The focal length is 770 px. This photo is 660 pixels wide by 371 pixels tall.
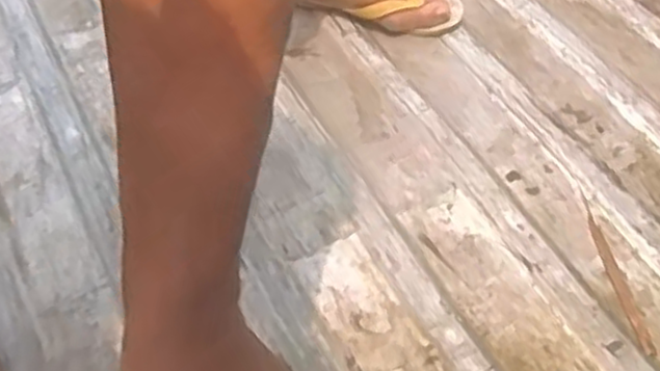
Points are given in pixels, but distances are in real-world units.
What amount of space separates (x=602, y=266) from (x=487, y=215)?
12.8 centimetres

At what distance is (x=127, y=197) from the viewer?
0.314 metres

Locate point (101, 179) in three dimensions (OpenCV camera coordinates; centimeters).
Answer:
(-24.3, -0.8, 84.8)

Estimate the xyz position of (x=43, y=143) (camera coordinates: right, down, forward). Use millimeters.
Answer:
(-322, -49, 898)

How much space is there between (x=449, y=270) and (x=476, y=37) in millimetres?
372

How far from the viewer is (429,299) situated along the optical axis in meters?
0.756

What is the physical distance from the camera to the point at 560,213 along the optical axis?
2.695 ft

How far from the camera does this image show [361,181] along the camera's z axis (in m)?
0.848

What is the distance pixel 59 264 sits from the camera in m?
0.789

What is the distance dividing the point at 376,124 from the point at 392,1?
0.600ft

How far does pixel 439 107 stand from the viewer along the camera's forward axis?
0.920 metres

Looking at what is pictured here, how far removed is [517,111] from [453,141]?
0.315 ft

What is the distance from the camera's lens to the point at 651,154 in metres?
0.861

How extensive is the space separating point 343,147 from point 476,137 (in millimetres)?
155

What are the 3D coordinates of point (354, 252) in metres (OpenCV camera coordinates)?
(0.027, 0.067, 0.797)

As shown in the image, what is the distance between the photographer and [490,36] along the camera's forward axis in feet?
3.302

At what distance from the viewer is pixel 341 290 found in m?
0.778

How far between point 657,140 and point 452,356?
37.2 cm
